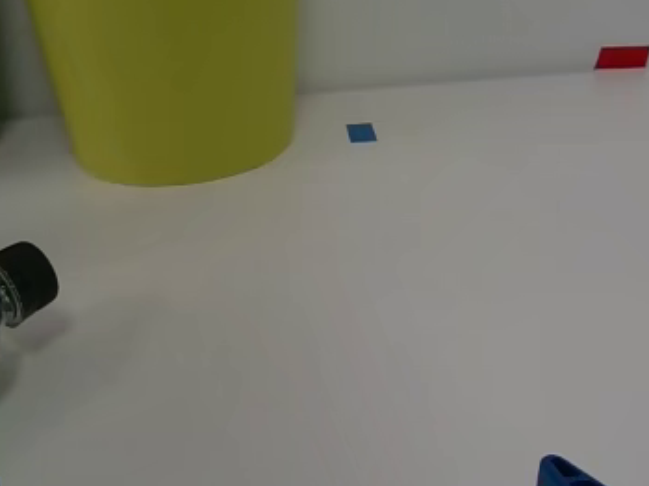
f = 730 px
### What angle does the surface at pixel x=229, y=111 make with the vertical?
6°

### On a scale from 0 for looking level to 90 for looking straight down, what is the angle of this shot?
29°

